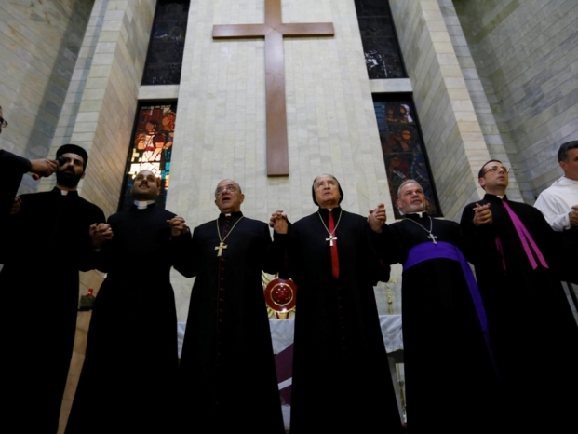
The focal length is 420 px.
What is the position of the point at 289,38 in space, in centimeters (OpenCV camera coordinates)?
(2, -338, 793)

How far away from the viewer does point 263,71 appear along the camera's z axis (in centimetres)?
752

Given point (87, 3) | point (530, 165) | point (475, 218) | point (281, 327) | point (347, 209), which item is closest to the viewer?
point (475, 218)

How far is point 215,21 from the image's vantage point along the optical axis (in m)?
8.24

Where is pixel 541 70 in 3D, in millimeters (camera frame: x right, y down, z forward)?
(4370, -2539, 7216)

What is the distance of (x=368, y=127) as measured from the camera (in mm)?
6887

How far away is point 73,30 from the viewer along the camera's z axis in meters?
8.48

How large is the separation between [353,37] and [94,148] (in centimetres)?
509

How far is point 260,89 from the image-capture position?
23.9 ft

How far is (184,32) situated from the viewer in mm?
9279

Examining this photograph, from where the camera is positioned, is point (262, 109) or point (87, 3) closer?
point (262, 109)

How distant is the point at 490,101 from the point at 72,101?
753cm

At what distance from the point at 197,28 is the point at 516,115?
20.4ft

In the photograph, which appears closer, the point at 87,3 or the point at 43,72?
the point at 43,72

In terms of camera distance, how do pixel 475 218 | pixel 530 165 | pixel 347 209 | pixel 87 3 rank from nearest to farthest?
pixel 475 218
pixel 347 209
pixel 530 165
pixel 87 3

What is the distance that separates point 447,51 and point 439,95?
829 millimetres

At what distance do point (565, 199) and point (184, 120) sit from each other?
5.49m

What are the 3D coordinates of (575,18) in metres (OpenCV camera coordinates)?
(4.61, -3.20, 6.70)

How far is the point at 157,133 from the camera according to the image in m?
7.81

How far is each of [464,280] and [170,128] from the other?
6.54 meters

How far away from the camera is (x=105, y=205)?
20.4ft

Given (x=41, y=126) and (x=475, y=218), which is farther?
(x=41, y=126)

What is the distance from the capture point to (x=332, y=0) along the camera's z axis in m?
8.62
